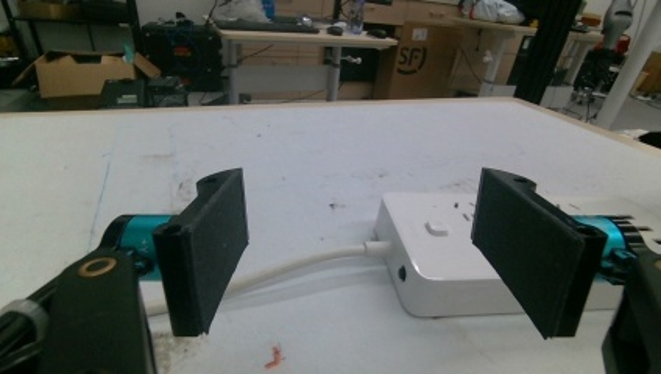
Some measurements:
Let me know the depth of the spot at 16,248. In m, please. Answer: 0.21 m
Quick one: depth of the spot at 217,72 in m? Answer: 2.47 m
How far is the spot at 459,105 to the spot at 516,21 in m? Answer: 1.85 m
